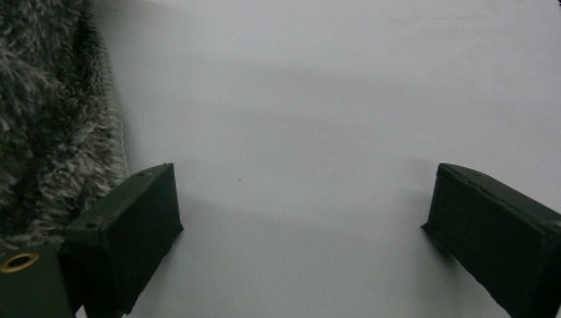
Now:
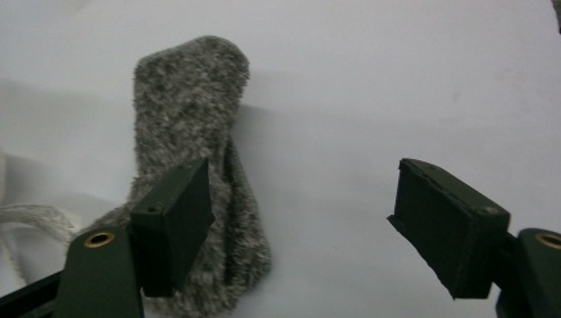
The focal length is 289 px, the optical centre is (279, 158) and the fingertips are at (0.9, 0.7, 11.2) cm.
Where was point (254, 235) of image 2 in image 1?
[99, 157]
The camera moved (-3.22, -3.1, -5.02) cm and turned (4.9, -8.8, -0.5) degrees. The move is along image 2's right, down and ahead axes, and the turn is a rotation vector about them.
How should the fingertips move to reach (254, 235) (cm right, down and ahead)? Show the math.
Match in image 1: (99, 157)
Lens distortion: small
Without the rotation = (99, 157) rotated by (-4.9, 8.8, 0.5) degrees = (155, 180)
Parallax in x = 155 - 254 = -99 px
Pixels from centre = 155 - 279 = -124 px
Depth = (focal length * move right - pixels from centre * move ahead) / parallax = (289 * (-3.22) - (-124) * (-5.02)) / (-99) = (-930.58 - 622.48) / (-99) = -1553.06 / (-99) = 15.7 cm
Right of the camera = (x - centre x) * depth / focal length = (254 - 279) * 15.7 / 289 = -1.4 cm
Down from the camera = (y - centre y) * depth / focal length = (235 - 158) * 15.7 / 289 = 4.2 cm
Offset = (right, down, depth) - fingertips = (-1.4, 4.2, 15.7) - (0.9, 0.7, 11.2) = (-2.3, 3.5, 4.5) cm
Would closing now pinch that exact spot? no
